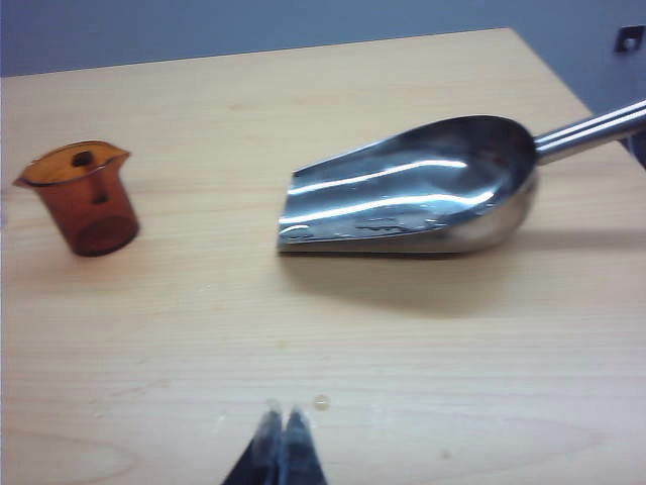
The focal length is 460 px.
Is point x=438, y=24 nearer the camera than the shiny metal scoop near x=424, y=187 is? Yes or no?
no
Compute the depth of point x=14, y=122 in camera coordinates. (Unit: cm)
53.2 centimetres
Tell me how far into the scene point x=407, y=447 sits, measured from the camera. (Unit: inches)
7.7 inches
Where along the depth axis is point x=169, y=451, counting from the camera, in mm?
204 millimetres
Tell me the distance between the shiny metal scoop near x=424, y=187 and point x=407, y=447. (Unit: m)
0.170 metres
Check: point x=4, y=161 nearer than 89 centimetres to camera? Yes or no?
yes
